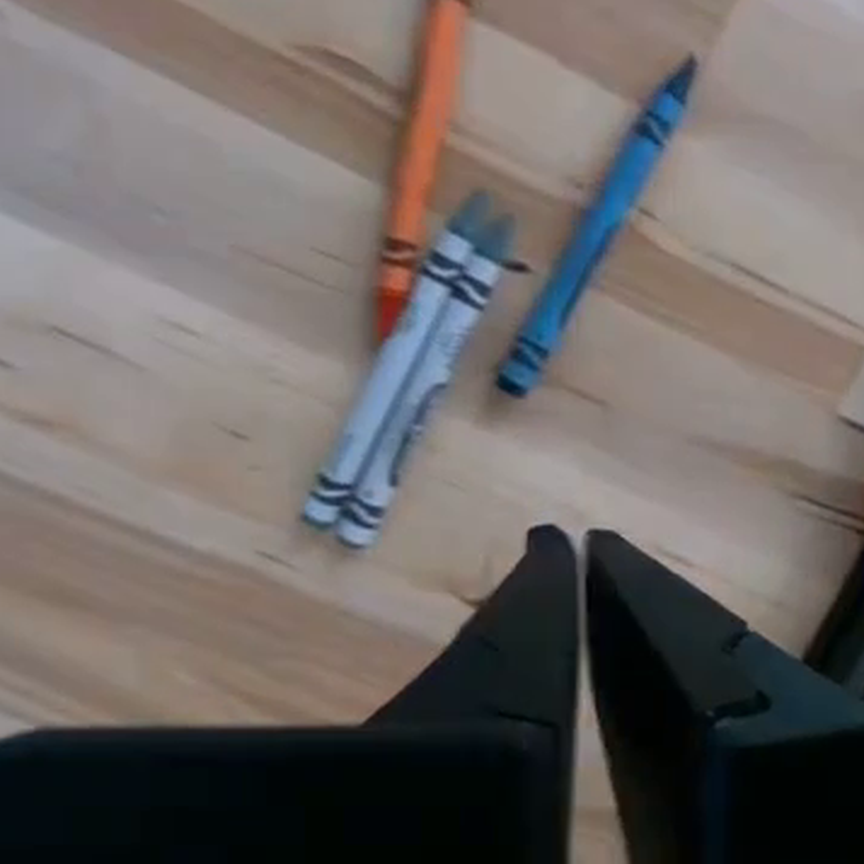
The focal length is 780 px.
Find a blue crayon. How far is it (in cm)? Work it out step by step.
Location: (647, 141)
Edges: (508, 393), (691, 58)
Apparent span = √((691 − 508)² + (393 − 58)²) = 382 px
Real span ≈ 9.3 cm
Distance from the camera = focal length × real span / apparent span = 780 × 9.3 / 382 = 19.0 cm
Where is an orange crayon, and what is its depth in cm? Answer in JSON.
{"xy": [432, 110], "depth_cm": 17.9}
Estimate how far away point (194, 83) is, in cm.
17.8
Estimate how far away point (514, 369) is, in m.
0.195
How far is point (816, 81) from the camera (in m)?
0.194
